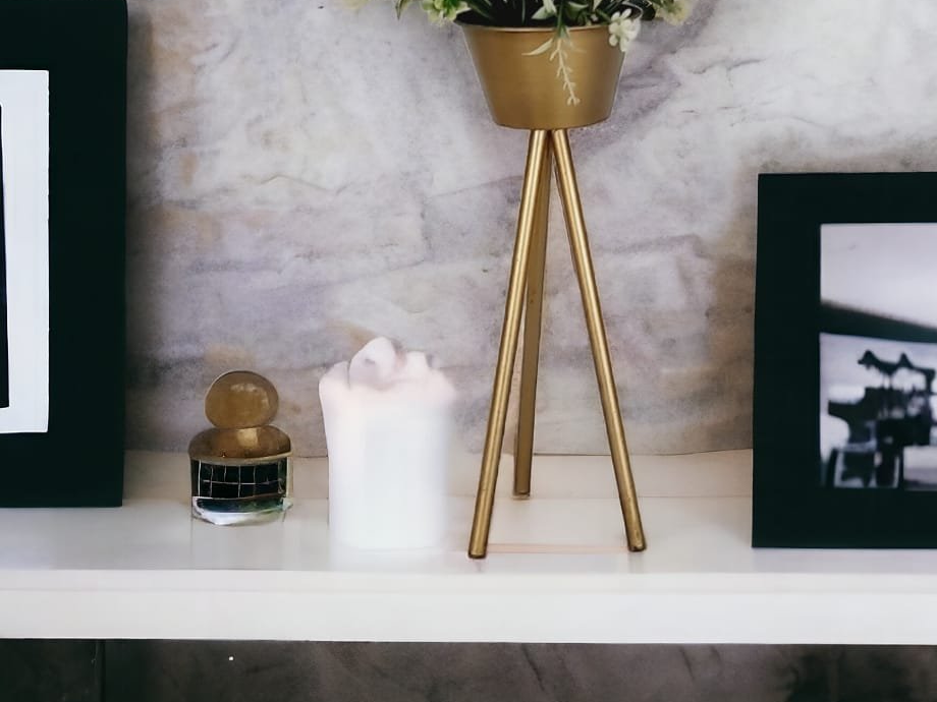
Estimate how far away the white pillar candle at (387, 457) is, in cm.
176.5
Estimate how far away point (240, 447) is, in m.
1.81
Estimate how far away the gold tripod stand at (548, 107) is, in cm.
175.2
